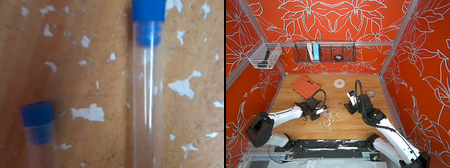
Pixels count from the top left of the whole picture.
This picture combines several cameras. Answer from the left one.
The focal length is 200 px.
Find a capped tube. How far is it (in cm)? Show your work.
Location: (148, 122)
Edges: (133, 136), (161, 136)
Size in the image = 161 − 133 = 28 px
True size ≈ 1.6 cm
Distance = focal length × true size / size in the image = 200 × 1.6 / 28 = 11.4 cm
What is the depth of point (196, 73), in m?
0.103
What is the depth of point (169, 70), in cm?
10.5
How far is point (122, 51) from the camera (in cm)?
10.7
